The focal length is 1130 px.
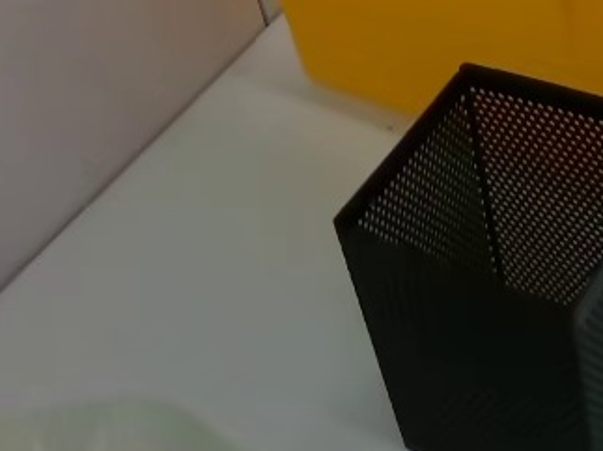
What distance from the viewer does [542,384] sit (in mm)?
294

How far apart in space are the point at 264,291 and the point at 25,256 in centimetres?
10.8

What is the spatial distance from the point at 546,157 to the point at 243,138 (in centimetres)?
19.5

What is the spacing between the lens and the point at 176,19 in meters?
0.507

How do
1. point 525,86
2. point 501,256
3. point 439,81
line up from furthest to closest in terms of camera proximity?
1. point 439,81
2. point 501,256
3. point 525,86

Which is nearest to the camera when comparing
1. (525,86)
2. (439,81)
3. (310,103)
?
(525,86)

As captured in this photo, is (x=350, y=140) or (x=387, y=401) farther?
(x=350, y=140)

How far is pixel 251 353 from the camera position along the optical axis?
419 millimetres

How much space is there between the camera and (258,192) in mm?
478

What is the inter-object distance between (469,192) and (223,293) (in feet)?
0.412

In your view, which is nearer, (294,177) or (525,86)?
(525,86)

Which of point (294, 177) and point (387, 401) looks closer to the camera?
point (387, 401)

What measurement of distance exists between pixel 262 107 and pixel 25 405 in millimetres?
171

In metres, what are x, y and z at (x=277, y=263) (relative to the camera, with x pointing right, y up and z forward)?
(-0.010, -0.015, 0.448)

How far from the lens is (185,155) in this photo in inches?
19.93

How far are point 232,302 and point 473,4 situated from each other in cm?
14.5

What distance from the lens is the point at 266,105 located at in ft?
1.698

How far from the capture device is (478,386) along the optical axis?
315 millimetres

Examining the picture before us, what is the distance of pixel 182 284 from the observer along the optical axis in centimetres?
45.2

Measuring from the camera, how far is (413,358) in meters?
0.327

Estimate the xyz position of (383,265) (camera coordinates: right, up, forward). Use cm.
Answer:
(2.2, -1.1, 30.1)

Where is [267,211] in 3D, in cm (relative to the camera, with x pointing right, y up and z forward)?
(-1.4, 0.6, 46.9)

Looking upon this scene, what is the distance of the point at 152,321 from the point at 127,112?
10.7 centimetres
